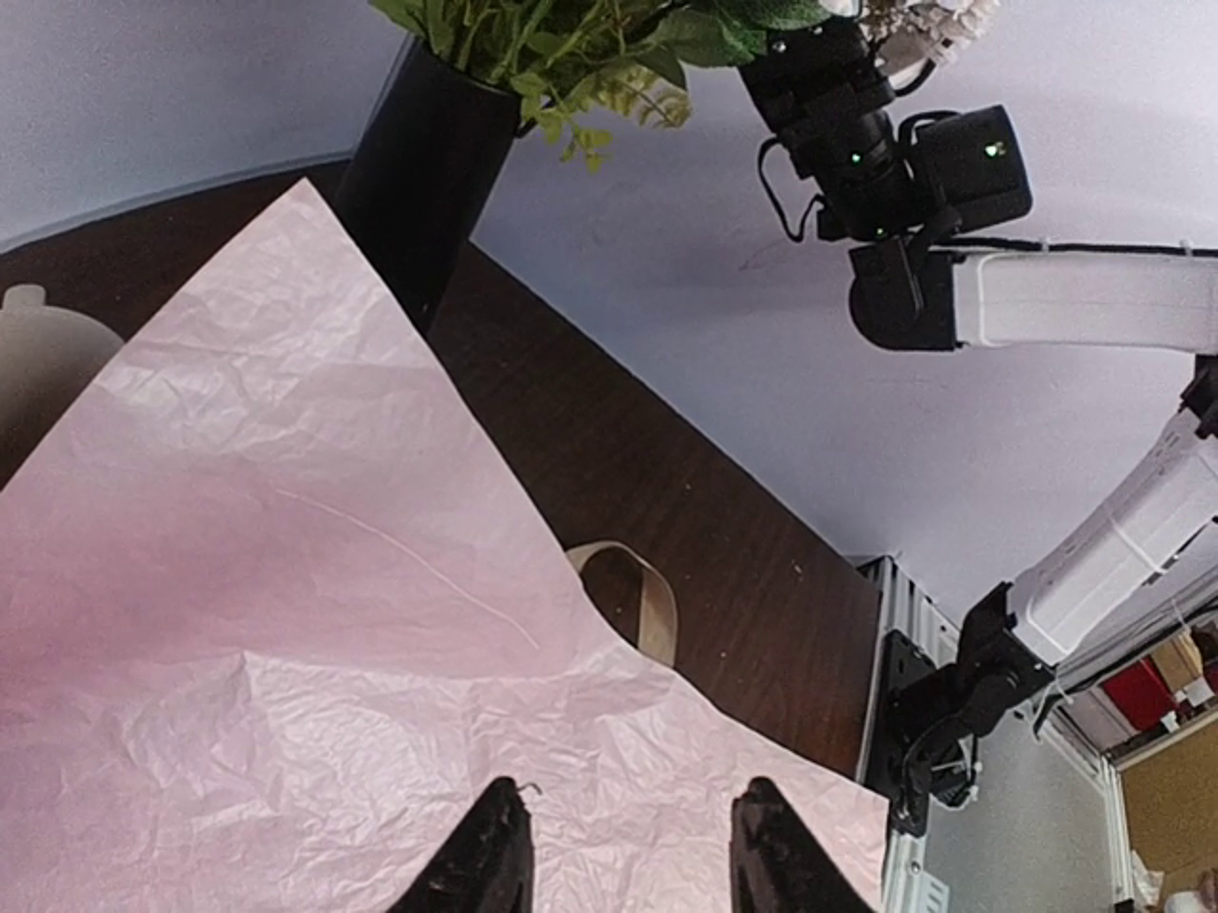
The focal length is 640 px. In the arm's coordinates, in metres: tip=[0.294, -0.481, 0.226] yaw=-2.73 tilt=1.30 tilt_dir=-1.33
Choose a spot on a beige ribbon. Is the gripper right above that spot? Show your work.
Beige ribbon: pixel (657, 600)
Where the gripper would land: (377, 909)
Gap right in the image ≈ 0.141 m
Gap up in the image ≈ 0.221 m
Image right, in the arm's axes = (cos(yaw), sin(yaw)) = (cos(-2.73), sin(-2.73)) = (-0.916, -0.400)
Image up, in the arm's axes = (-sin(yaw), cos(yaw)) = (0.400, -0.916)
Move = gap right × image right + gap up × image up = 0.141 × (-0.916, -0.400) + 0.221 × (0.400, -0.916) = (-0.041, -0.259) m
New position = tip + move = (0.294, -0.481) + (-0.041, -0.259) = (0.253, -0.740) m
Distance to move = √((-0.041)² + (-0.259)²) = 0.262 m
Lined up (within 0.02 m)? 0.262 ≥ 0.02, so no
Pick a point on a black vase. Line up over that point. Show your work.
Black vase: pixel (425, 170)
Where the gripper would land: (377, 909)
Gap right in the image ≈ -0.101 m, after correcting for the viewing angle (in raw pixels, the point is right of the landing spot)
Gap up in the image ≈ 0.295 m
Image right, in the arm's axes = (cos(yaw), sin(yaw)) = (cos(-2.73), sin(-2.73)) = (-0.916, -0.400)
Image up, in the arm's axes = (-sin(yaw), cos(yaw)) = (0.400, -0.916)
Move = gap right × image right + gap up × image up = -0.101 × (-0.916, -0.400) + 0.295 × (0.400, -0.916) = (0.211, -0.230) m
New position = tip + move = (0.294, -0.481) + (0.211, -0.230) = (0.505, -0.711) m
Distance to move = √(0.211² + (-0.230)²) = 0.312 m
Lined up already (within 0.02 m)? 0.312 ≥ 0.02, so no
